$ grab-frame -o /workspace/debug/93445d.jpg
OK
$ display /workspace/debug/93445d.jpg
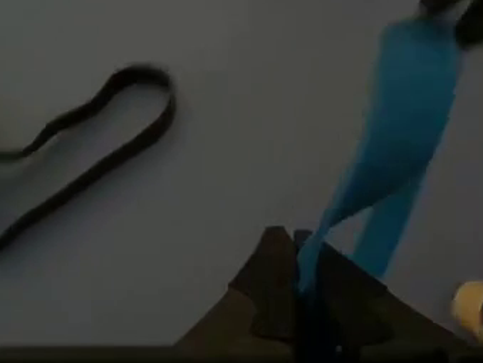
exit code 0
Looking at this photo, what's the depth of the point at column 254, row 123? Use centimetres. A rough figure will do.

It's about 28 centimeters away.

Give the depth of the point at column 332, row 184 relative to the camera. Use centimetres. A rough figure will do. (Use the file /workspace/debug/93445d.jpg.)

I'd say 26 centimeters.

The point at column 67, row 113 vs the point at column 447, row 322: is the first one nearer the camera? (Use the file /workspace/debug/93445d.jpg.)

No.

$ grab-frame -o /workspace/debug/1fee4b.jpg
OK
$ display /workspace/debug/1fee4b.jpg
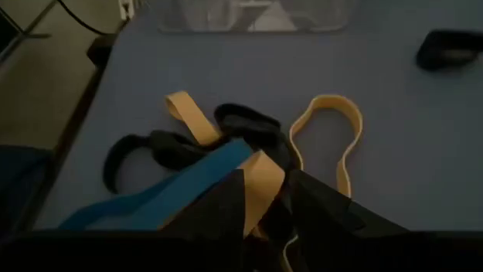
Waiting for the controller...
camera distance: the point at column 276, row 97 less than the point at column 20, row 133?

Yes.

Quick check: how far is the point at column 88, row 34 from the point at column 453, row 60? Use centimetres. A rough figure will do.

Just about 223 centimeters.

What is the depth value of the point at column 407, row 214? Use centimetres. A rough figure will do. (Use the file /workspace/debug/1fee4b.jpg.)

Close to 16 centimeters.

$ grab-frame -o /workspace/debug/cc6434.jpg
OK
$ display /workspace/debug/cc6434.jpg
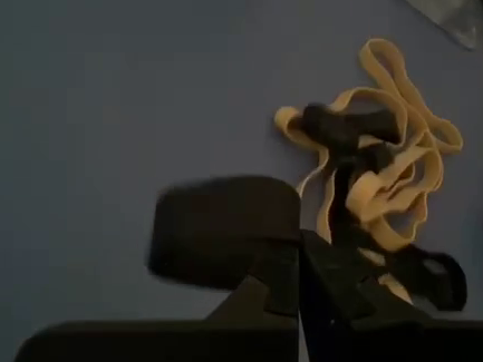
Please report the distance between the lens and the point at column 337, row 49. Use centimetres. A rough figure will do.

Looks like 37 centimeters.

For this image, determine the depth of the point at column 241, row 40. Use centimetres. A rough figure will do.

It's about 32 centimeters away.

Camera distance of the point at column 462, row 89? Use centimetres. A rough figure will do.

Around 45 centimeters.

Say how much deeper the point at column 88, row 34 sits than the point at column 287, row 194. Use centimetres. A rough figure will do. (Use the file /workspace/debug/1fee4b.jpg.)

About 171 centimeters.

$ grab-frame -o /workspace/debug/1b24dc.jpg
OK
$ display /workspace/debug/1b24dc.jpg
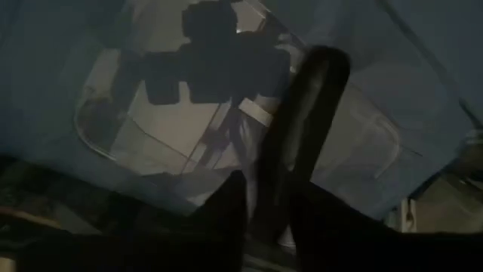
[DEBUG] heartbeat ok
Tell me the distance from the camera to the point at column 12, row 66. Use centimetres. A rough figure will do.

The point at column 12, row 66 sits about 15 centimeters away.

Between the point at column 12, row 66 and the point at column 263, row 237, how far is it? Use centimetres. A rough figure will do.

approx 21 centimeters

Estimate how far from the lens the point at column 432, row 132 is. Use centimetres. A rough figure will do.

Looks like 20 centimeters.

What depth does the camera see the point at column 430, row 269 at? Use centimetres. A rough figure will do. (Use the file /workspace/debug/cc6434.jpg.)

Roughly 29 centimeters from the viewpoint.

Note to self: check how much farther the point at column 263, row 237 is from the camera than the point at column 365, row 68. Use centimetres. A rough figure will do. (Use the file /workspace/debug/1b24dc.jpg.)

The point at column 263, row 237 sits 4 centimeters further back.

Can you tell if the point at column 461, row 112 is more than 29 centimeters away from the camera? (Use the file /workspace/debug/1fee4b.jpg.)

No.

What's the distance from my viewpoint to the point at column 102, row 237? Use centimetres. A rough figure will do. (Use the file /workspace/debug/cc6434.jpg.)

Depth: 22 centimeters.

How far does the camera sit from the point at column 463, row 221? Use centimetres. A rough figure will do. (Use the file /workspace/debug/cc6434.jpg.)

Around 36 centimeters.

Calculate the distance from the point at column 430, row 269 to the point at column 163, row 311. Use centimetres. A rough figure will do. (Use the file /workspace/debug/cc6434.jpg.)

roughly 22 centimeters

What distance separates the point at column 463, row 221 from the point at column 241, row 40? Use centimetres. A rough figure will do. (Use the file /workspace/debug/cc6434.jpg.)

approx 29 centimeters

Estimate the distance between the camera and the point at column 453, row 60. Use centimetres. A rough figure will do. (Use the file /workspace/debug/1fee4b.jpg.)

About 21 centimeters.

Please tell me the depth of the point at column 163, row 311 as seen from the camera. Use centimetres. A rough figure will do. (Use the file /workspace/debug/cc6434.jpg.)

Approximately 22 centimeters.

